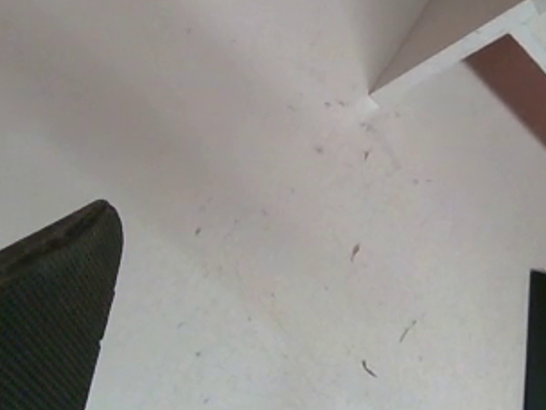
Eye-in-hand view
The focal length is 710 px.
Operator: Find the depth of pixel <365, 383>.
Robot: Approx. 39.4 centimetres
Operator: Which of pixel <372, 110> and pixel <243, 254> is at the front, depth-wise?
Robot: Pixel <243, 254>
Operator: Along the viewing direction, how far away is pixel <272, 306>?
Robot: Approx. 37.8 centimetres
